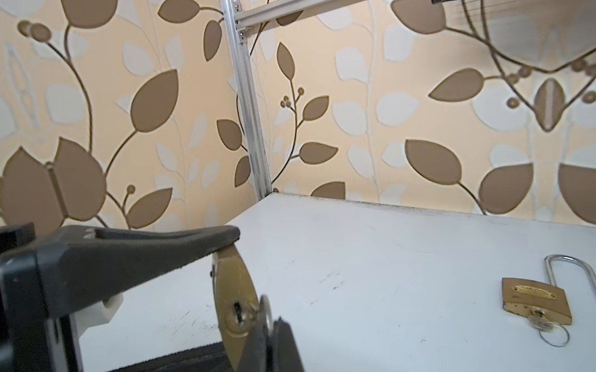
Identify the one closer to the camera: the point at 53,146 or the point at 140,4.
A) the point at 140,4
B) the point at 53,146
B
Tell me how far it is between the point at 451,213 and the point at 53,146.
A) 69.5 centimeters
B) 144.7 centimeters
A
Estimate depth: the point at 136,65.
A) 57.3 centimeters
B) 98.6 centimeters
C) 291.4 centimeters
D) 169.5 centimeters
A
